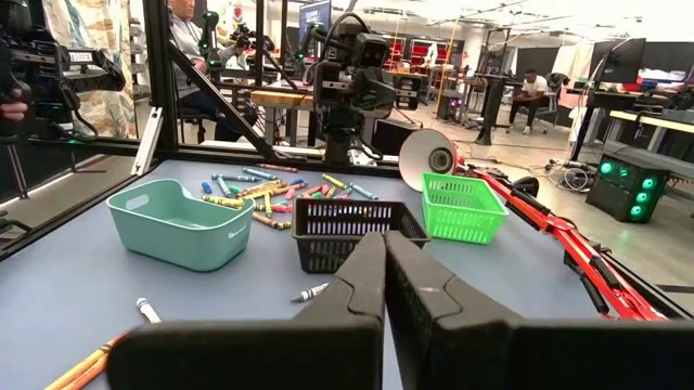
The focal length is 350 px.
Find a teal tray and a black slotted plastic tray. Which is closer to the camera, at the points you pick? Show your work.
Teal tray: at (179, 229), depth ≈ 37.0 cm
Black slotted plastic tray: at (333, 221), depth ≈ 47.0 cm
Depths: 37.0 < 47.0
Answer: teal tray
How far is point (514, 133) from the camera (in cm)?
438.0
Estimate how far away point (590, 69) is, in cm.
338.5
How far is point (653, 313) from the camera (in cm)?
27.7
